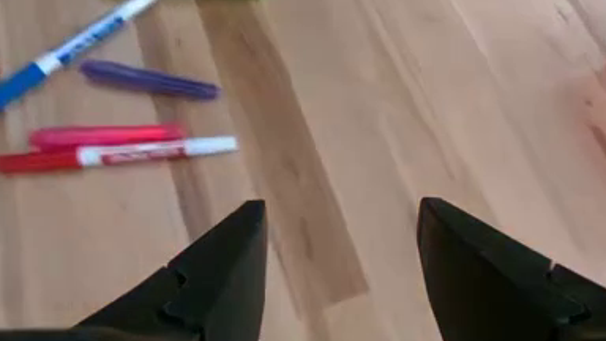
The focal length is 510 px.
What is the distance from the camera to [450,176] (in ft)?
1.04

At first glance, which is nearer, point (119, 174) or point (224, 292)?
point (224, 292)

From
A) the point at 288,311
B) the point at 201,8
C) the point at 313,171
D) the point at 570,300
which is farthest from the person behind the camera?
the point at 201,8

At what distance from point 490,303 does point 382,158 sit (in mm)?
245

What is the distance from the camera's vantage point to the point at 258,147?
315 millimetres

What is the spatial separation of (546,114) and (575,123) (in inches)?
0.76

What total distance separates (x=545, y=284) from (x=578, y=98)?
323 millimetres

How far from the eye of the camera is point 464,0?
369mm

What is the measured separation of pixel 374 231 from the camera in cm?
30.1

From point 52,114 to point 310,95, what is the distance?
0.16 metres

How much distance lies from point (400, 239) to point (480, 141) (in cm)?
8.6

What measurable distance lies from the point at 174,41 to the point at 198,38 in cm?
1.6

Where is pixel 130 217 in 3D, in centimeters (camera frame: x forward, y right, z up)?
(29.4, -9.9, -2.6)

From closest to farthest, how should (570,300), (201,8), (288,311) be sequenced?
1. (570,300)
2. (288,311)
3. (201,8)

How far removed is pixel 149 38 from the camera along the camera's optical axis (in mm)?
337

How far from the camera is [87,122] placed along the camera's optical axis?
0.31 metres

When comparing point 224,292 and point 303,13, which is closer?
point 224,292

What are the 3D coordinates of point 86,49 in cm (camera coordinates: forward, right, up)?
(33.1, -14.3, 8.0)

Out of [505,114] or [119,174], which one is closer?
[119,174]

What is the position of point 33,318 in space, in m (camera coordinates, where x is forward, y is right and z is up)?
(0.271, -0.140, -0.077)

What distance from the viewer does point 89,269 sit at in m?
0.28

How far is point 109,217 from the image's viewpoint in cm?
29.3

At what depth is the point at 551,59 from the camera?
0.35 meters
